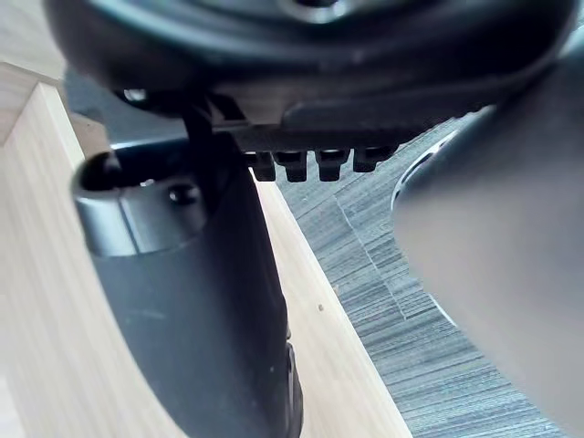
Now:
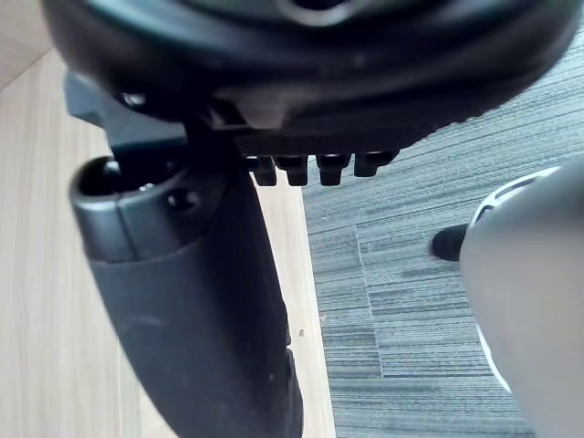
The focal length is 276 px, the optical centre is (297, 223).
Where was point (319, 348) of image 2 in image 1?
[342, 314]
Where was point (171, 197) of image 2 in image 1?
on the gripper
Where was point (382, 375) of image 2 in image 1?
[405, 317]
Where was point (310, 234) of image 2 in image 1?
[297, 218]
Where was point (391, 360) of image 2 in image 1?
[408, 302]
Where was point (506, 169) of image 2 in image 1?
hidden
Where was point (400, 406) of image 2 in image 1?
[429, 338]
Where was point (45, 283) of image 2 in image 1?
[74, 346]
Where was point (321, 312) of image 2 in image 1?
[333, 283]
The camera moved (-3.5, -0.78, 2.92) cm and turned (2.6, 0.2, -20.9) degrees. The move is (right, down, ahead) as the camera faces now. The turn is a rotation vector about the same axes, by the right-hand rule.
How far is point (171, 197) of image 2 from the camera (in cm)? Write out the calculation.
Same point in image 1: it moves with the camera, so can't triangulate
Estimated depth ≈ 4.8 cm
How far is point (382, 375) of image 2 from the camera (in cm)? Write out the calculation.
Same point in image 1: (405, 317)
Lens distortion: small
With the camera's turn undone = (405, 317) rotated by (-2.6, -0.2, 20.9) degrees = (362, 364)
Parallax in x = 362 - 382 = -20 px
Pixels from centre = 362 - 297 = 65 px
Depth = (focal length * move right - pixels from centre * move ahead) / parallax = (276 * (-3.5) - 65 * 2.92) / (-20) = (-966 - 189.8) / (-20) = -1155.8 / (-20) = 57.8 cm
